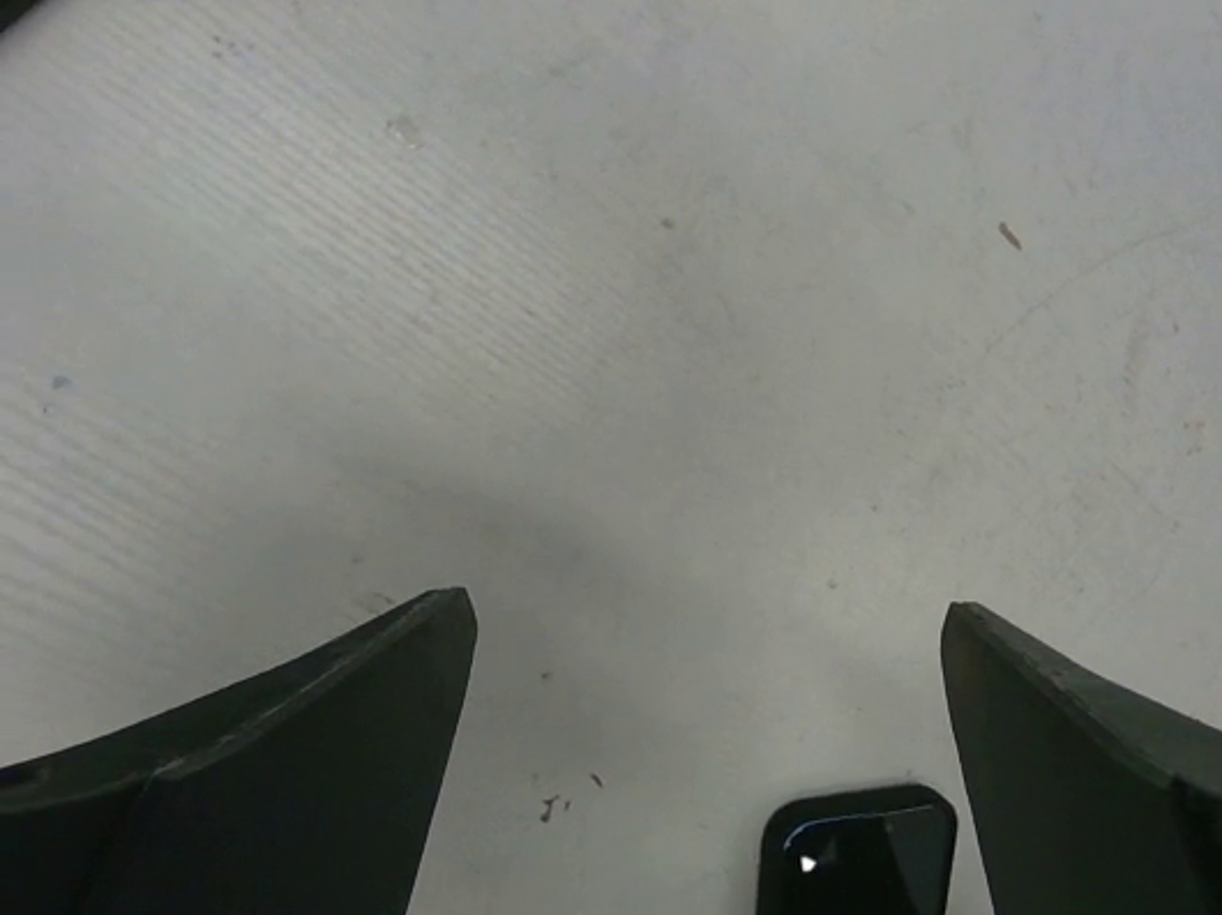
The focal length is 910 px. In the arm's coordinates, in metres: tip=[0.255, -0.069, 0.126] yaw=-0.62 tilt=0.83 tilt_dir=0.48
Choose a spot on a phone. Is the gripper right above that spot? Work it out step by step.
Phone: pixel (858, 863)
Going straight down, the gripper lands at: (533, 509)
Offset right in the image ~ 0.111 m
Offset up in the image ~ -0.133 m
Image right, in the arm's axes = (cos(yaw), sin(yaw)) = (cos(-0.62), sin(-0.62)) = (0.814, -0.581)
Image up, in the arm's axes = (-sin(yaw), cos(yaw)) = (0.581, 0.814)
Move = offset right * image right + offset up * image up = 0.111 * (0.814, -0.581) + (-0.133) * (0.581, 0.814) = (0.013, -0.173) m
Target = tip + move = (0.255, -0.069) + (0.013, -0.173) = (0.268, -0.242) m
Length of the move = sqrt(0.013**2 + (-0.173)**2) = 0.173 m
Lined up (within 0.02 m)? 0.173 >= 0.02, so no
